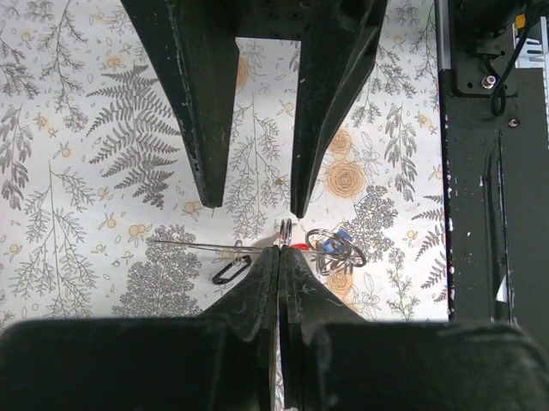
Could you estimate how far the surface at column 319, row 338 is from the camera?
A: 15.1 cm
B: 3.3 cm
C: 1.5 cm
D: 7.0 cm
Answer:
B: 3.3 cm
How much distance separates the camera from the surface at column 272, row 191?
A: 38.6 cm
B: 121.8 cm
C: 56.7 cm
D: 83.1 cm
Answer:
A: 38.6 cm
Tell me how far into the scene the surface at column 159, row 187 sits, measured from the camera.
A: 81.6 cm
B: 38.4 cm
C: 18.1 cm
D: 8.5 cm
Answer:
B: 38.4 cm
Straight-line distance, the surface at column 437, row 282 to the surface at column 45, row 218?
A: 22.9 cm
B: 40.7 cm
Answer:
B: 40.7 cm
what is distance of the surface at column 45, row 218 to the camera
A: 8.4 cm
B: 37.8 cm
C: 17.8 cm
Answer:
B: 37.8 cm
